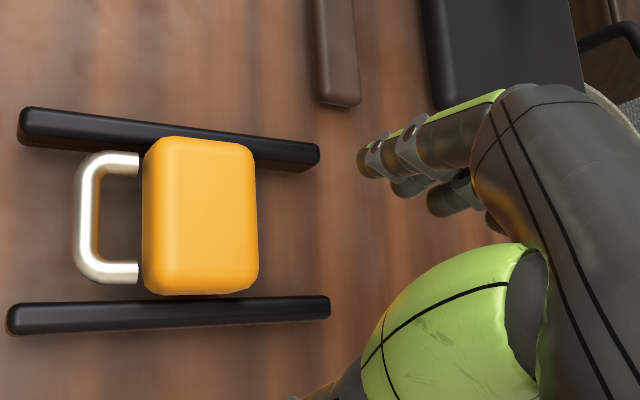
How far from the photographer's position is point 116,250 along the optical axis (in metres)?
0.30

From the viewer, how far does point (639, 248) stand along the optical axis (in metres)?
0.08

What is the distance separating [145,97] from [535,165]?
0.26m

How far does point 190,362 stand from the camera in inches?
11.86

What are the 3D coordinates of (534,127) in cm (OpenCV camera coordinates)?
(4.4, -1.5, 11.5)

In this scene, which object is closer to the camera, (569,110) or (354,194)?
(569,110)

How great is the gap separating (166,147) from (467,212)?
25.7cm

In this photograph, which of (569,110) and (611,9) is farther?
(611,9)

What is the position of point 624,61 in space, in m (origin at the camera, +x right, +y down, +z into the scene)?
(0.698, -0.317, 1.293)

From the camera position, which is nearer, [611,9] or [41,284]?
[41,284]

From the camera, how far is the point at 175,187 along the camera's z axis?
0.26m

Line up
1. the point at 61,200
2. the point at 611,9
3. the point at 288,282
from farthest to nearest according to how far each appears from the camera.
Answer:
the point at 611,9 > the point at 288,282 > the point at 61,200

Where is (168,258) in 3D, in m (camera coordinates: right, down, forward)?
(-0.066, 0.026, 0.247)

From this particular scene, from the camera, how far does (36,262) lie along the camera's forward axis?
0.903 ft

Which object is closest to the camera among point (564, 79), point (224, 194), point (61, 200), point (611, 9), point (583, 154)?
point (583, 154)

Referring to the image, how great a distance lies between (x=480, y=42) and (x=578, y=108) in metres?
0.36

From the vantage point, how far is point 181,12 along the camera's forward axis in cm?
34.9

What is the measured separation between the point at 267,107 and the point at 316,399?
25.4 cm

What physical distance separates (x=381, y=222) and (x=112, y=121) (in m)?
0.19

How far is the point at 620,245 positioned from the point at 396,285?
0.31 metres

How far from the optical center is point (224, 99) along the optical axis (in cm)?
35.0

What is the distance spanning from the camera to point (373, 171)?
21.0 cm

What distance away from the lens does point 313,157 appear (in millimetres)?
331
